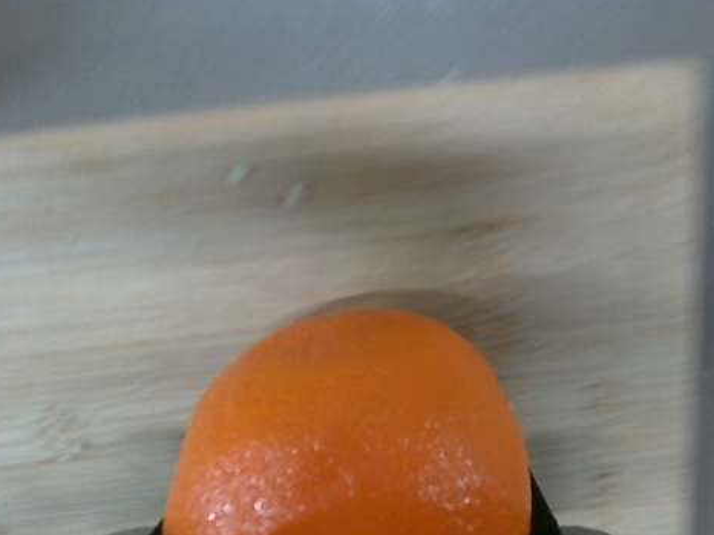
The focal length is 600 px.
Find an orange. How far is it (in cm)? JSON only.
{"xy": [350, 485], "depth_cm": 10.0}
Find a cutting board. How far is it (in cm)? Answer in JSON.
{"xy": [98, 265], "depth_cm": 15.0}
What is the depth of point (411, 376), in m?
0.113
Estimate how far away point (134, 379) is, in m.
0.159
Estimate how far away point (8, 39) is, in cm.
14.7
